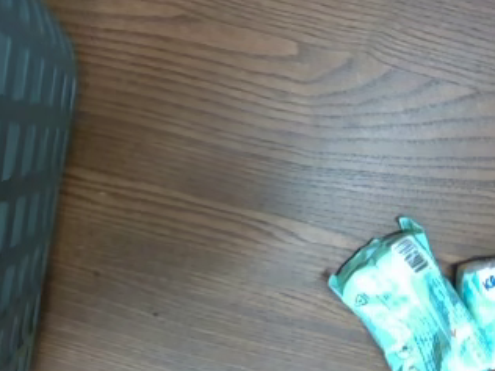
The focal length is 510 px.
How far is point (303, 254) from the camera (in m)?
0.379
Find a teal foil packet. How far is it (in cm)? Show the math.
Position in the image: (389, 282)
Edges: (376, 342), (453, 288)
Size in pixels = √((453 - 376)² + (342 - 288)²) = 94 px
Actual size ≈ 6.6 cm
Distance = focal length · actual size / size in pixels = 510 · 6.6 / 94 = 35.8 cm
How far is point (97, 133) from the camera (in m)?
0.368
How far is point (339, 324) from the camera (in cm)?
38.6
